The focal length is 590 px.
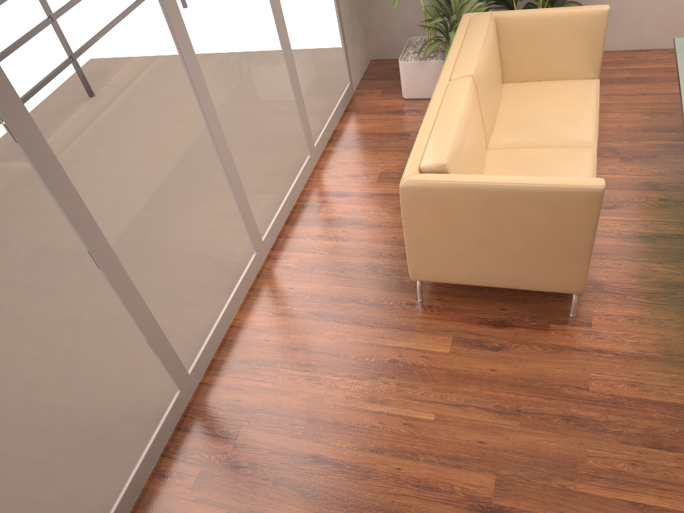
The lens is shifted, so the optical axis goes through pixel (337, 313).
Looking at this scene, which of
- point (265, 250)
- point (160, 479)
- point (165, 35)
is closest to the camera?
point (165, 35)

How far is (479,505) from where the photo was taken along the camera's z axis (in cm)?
242

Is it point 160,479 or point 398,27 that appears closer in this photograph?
point 160,479

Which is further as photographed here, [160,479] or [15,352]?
[160,479]

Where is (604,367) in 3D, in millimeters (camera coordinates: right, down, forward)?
(1243, 252, 2751)

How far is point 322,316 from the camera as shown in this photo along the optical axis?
3.29 meters

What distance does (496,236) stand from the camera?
2728 millimetres

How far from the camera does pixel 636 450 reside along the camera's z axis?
246 cm

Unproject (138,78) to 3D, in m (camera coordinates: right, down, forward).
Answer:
(-0.82, -0.97, 2.44)

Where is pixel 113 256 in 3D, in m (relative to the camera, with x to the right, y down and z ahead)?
(-0.91, -0.23, 2.40)

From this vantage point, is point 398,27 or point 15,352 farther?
point 398,27

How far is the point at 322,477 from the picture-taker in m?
2.63

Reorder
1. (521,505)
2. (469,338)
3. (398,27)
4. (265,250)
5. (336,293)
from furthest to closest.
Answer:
(398,27) → (265,250) → (336,293) → (469,338) → (521,505)

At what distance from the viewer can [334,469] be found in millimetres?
2647

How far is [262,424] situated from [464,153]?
1.63 meters

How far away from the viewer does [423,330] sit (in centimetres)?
310

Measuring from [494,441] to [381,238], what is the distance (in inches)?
60.1

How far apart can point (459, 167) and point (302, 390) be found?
4.34 ft

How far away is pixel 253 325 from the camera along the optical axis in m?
3.34

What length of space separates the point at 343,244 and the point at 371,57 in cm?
248

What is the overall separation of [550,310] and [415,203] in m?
0.94

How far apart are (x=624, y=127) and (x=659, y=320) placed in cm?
171

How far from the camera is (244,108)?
327 centimetres
